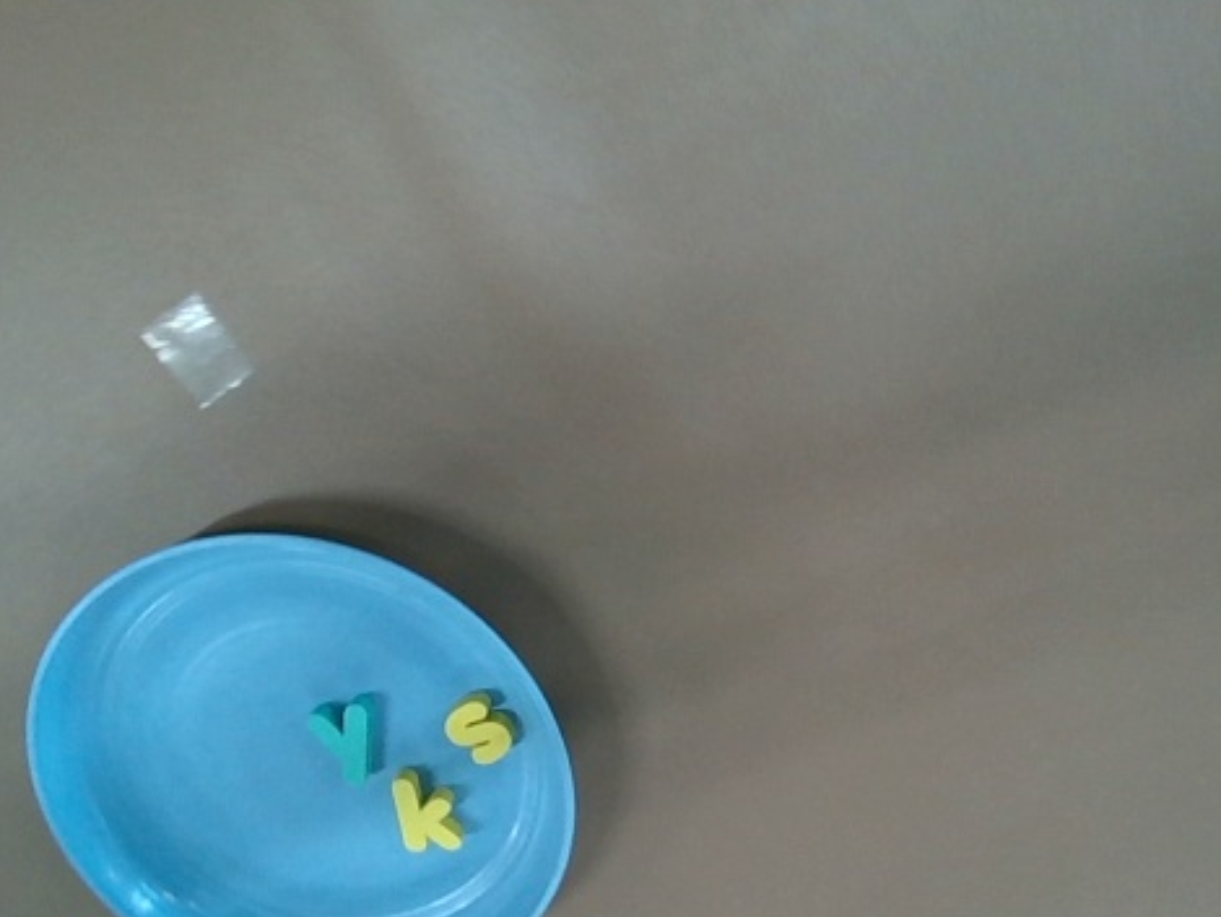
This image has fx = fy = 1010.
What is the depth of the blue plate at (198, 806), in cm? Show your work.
Physical size ≈ 19.5 cm
Edge pixels: (42, 658), (560, 874)
Size in the image = sqrt((560 - 42)^2 + (874 - 658)^2) = 561 px
Distance = focal length * physical size / size in the image = 1010 * 19.5 / 561 = 35.1 cm
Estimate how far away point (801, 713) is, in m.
0.359
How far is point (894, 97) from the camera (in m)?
0.279
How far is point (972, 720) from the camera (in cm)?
35.6
